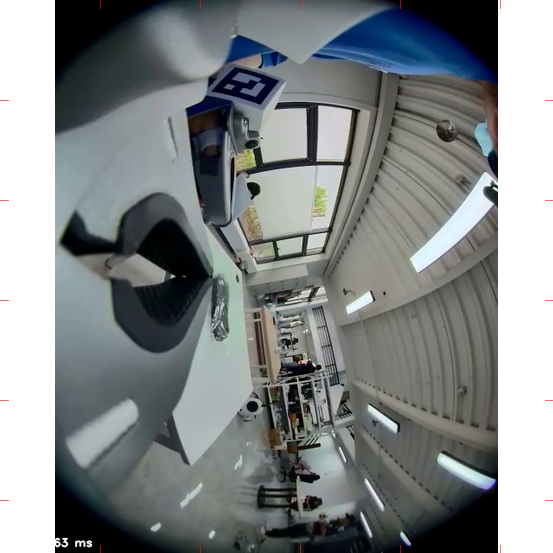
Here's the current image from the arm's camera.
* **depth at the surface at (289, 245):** 11.9ft
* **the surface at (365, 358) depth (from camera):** 9.2ft
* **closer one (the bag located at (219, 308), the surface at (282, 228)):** the bag located at (219, 308)
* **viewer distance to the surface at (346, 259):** 11.0ft
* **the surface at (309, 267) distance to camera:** 13.6ft
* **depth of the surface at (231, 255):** 9.8ft
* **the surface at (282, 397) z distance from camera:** 10.1ft
